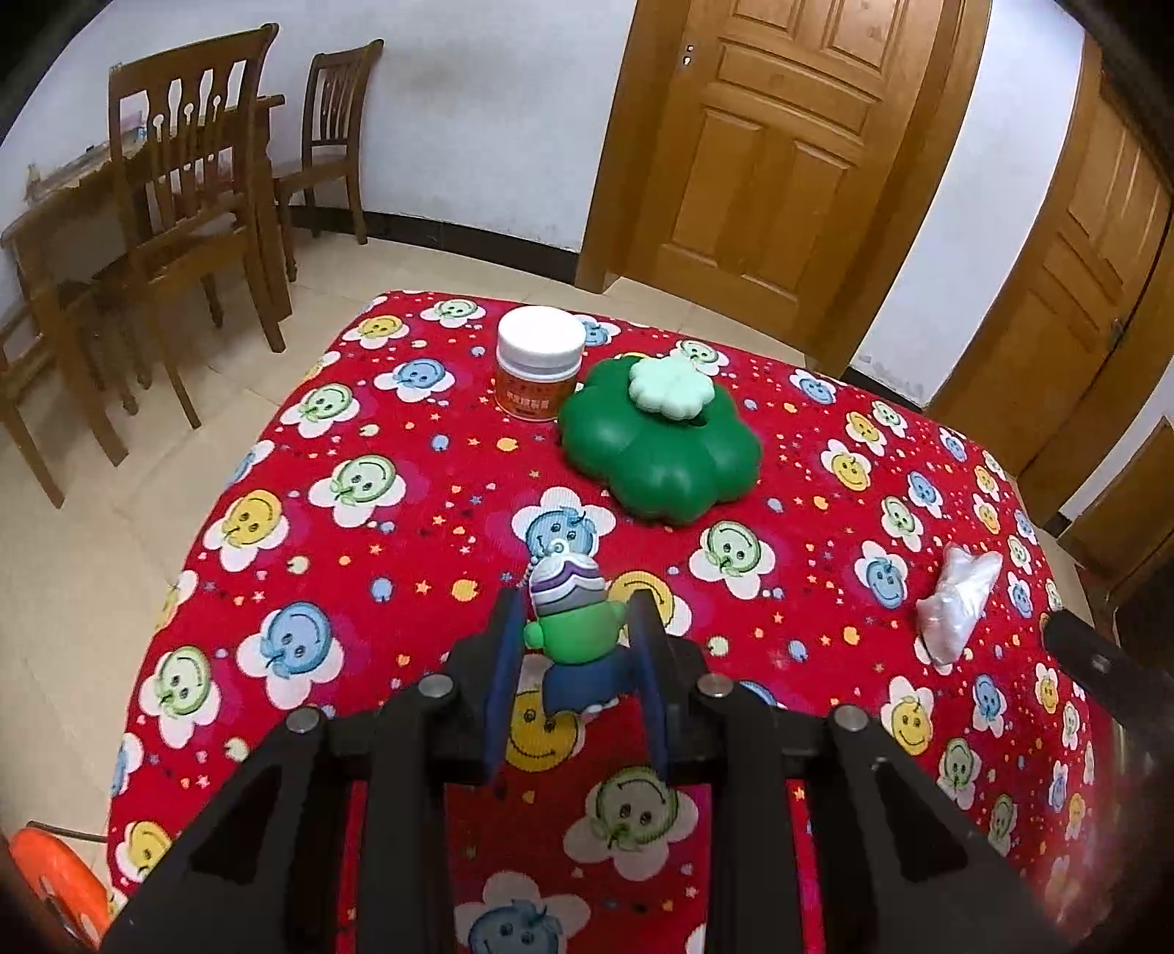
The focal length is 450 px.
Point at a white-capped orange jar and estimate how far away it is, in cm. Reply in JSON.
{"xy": [540, 368], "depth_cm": 19.1}
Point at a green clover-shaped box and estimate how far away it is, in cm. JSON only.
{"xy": [661, 448], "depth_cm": 18.2}
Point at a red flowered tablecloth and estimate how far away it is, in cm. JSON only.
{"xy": [367, 514], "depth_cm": 16.3}
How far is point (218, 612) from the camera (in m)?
0.121
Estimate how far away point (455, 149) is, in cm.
122.9
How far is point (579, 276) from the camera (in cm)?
146.4
